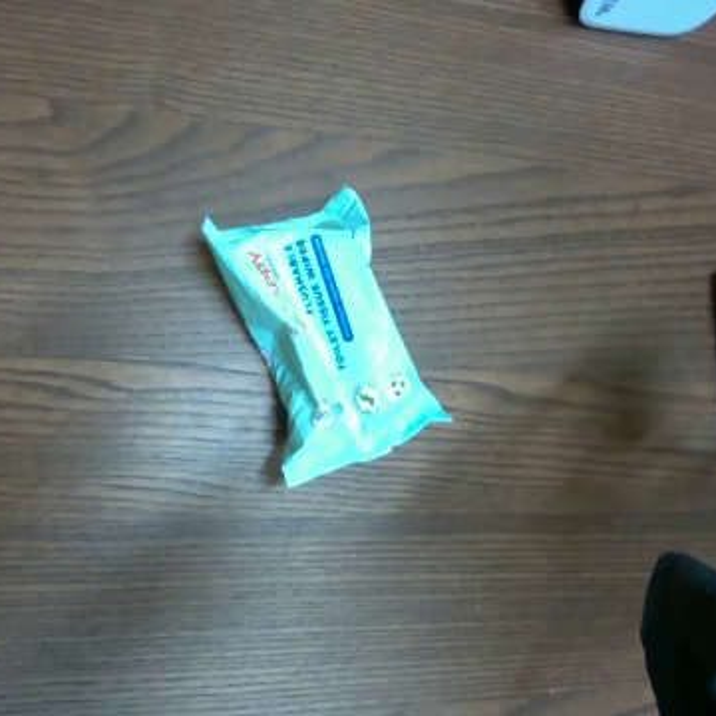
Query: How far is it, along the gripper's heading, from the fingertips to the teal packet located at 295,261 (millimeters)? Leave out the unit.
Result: 205
